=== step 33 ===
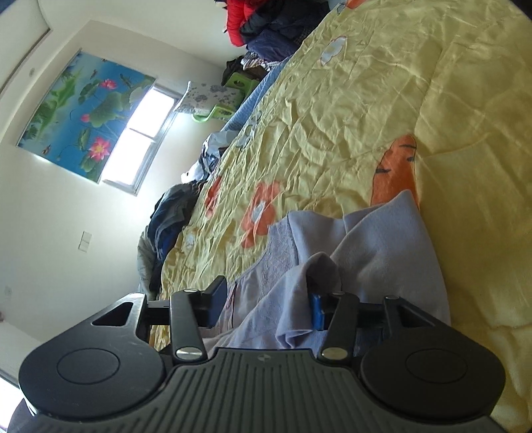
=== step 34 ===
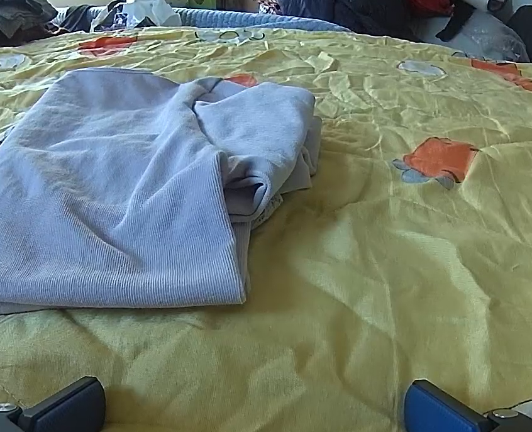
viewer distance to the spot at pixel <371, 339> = 17 cm
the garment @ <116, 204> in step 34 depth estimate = 21 cm
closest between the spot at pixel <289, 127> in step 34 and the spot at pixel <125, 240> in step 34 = the spot at pixel <125, 240> in step 34
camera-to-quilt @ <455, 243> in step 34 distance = 22 cm
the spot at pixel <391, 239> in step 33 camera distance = 12 cm
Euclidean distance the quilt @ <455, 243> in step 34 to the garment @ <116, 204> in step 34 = 17 cm
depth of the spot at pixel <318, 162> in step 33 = 25 cm
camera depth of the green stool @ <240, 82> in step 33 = 206 cm
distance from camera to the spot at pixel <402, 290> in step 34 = 19 cm
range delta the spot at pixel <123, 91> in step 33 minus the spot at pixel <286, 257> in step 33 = 177 cm
